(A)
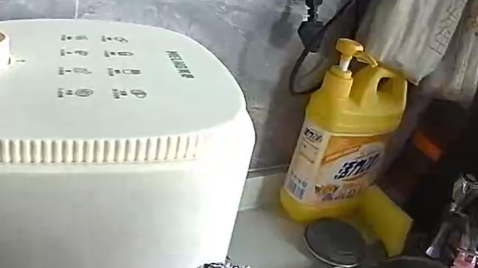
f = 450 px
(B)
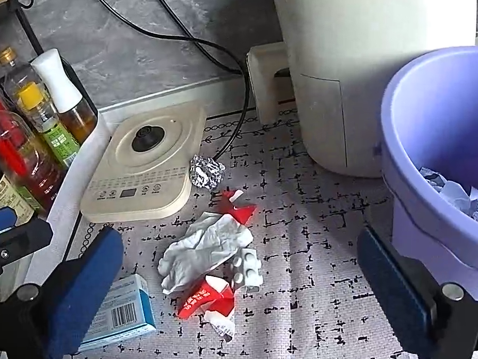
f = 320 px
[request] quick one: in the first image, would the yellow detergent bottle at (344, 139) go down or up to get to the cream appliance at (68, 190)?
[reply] Down
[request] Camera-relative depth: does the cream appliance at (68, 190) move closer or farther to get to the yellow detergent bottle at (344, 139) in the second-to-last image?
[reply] Farther
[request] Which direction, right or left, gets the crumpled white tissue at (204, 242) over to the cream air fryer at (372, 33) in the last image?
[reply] Right
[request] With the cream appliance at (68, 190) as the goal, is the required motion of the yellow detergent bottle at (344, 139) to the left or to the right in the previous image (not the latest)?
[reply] Left
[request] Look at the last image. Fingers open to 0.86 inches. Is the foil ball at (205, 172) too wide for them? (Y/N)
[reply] Y
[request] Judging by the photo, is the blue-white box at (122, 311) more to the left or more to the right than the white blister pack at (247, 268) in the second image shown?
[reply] Left
